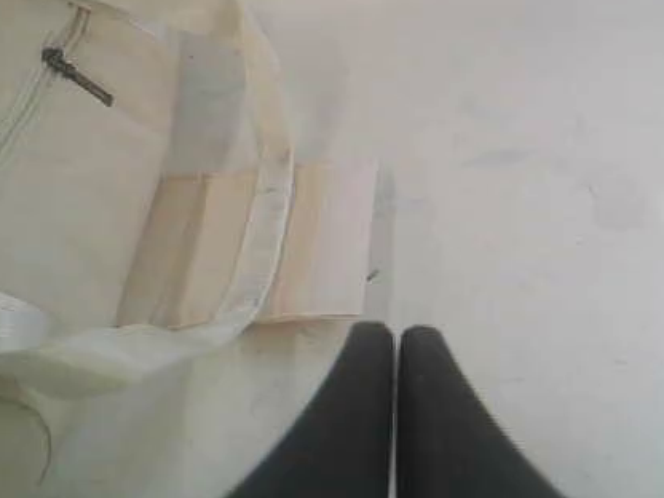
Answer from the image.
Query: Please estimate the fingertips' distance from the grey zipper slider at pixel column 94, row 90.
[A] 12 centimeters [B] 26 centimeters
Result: [B]
